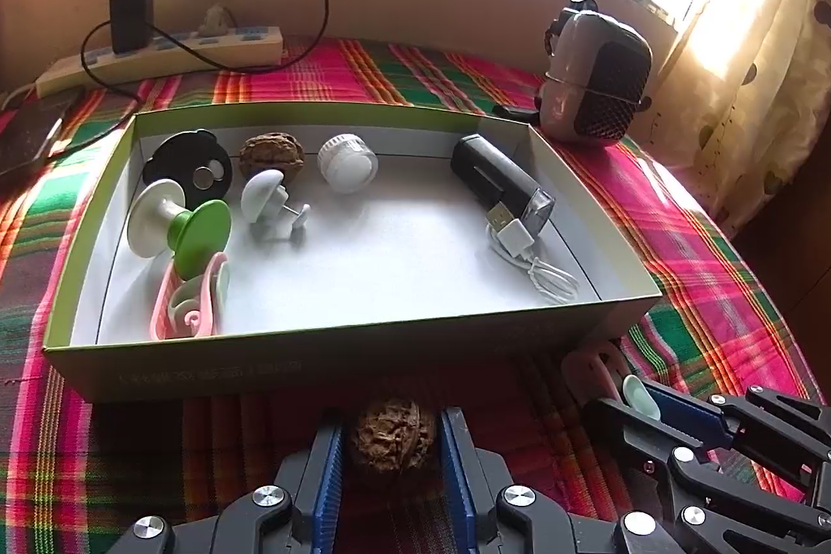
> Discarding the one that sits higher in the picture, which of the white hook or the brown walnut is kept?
The brown walnut.
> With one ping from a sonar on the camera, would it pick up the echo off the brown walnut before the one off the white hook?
Yes.
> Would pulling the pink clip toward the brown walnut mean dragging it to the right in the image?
Yes.
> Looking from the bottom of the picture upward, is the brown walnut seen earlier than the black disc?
Yes.
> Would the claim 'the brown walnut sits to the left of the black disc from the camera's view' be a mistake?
Yes.
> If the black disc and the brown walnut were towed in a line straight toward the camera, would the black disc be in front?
No.
